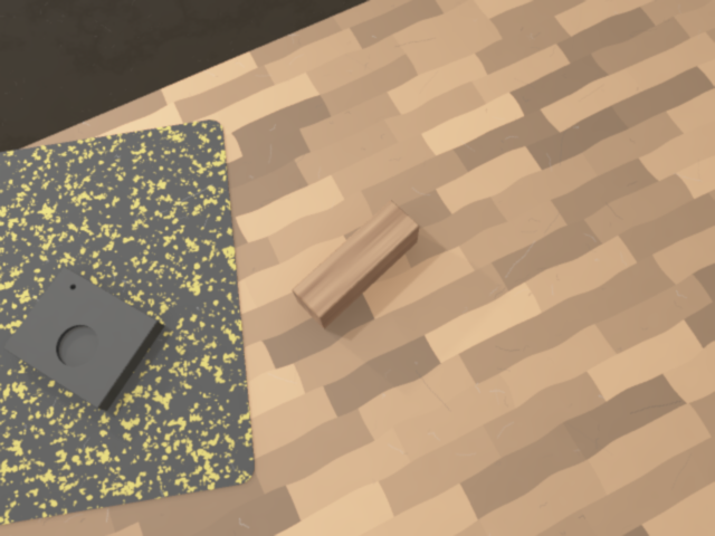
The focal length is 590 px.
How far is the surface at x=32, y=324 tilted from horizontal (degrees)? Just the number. 0
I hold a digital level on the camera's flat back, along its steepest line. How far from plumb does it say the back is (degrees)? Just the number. 70
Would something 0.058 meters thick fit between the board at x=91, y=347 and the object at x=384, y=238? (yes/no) yes
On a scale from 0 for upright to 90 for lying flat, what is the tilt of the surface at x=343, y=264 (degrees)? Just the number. 90
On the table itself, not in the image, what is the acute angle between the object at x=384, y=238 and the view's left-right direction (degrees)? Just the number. 44
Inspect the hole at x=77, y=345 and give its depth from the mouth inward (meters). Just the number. 0.004
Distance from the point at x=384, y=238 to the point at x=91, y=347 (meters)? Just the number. 0.206
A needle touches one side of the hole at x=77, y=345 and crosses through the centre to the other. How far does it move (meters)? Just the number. 0.028
